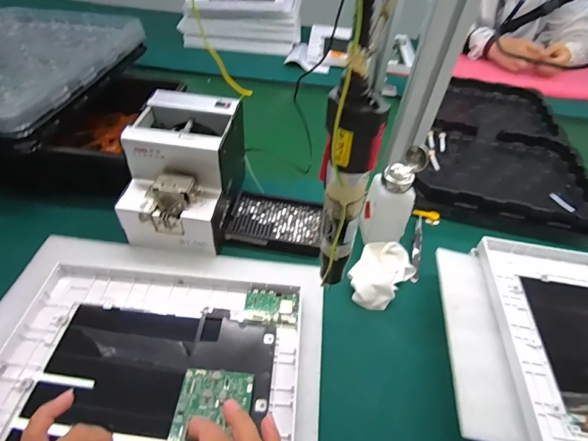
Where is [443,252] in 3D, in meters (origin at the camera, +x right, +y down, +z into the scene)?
(0.201, 0.043, 0.481)

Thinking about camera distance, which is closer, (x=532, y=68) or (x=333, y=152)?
(x=333, y=152)

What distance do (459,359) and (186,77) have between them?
0.916 metres

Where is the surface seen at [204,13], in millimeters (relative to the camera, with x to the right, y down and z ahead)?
(-255, -588, 1015)

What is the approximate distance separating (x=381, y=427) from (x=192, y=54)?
1105 millimetres

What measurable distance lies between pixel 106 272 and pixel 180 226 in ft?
0.369

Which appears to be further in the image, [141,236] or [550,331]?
[550,331]

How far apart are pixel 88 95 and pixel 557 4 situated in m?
1.390

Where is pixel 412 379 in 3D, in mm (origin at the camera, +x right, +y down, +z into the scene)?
(134, 180, 402)

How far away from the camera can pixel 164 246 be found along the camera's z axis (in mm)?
497

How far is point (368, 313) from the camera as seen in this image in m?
0.463

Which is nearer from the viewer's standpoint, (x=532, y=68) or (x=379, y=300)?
(x=379, y=300)

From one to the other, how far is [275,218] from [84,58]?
49.7cm

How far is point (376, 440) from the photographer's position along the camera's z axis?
0.359m

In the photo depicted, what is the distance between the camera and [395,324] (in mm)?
456

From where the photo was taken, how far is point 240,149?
1.833 ft

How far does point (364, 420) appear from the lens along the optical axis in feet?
1.226

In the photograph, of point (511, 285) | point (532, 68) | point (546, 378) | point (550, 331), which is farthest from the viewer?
point (550, 331)

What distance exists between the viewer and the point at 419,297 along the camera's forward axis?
1.591 ft

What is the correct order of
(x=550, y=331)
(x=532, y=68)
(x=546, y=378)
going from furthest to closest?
1. (x=550, y=331)
2. (x=532, y=68)
3. (x=546, y=378)

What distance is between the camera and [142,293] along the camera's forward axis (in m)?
0.451

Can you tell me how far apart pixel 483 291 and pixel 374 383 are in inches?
6.96

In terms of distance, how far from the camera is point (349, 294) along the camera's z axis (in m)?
0.476
